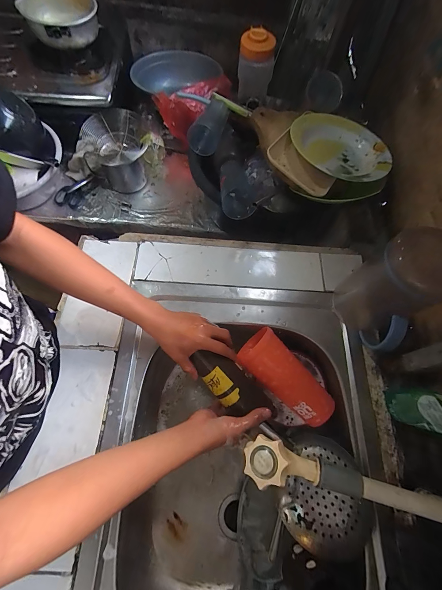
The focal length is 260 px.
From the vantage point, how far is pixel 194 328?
0.421 m

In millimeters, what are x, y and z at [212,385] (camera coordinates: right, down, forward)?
(-14, 151, 439)

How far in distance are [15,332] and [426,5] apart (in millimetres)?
921

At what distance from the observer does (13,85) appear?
0.738m

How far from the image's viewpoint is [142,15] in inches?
38.16

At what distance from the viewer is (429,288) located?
14.33 inches

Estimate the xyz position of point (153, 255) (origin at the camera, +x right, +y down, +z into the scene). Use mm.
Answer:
(-146, -86, 561)

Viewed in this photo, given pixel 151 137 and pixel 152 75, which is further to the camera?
pixel 152 75

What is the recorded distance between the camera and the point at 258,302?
0.535 meters

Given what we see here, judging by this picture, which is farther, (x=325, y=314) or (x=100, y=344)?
(x=325, y=314)

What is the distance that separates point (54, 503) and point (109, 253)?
16.75 inches

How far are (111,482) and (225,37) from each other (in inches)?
49.56

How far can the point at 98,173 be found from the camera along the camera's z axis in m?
0.813

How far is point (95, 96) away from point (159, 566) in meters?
1.130

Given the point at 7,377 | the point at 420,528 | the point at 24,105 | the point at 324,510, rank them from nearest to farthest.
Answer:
1. the point at 7,377
2. the point at 420,528
3. the point at 324,510
4. the point at 24,105

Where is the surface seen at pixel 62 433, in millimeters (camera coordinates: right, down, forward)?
(-254, 222, 422)

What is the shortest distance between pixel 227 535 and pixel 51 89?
1197mm

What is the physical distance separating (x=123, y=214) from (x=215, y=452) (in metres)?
0.687

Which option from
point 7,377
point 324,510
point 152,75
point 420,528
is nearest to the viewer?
point 7,377

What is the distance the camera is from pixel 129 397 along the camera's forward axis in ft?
1.472

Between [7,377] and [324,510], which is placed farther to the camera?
[324,510]

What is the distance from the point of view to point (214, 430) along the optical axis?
400 millimetres

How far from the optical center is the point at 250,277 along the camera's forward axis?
55.2 centimetres
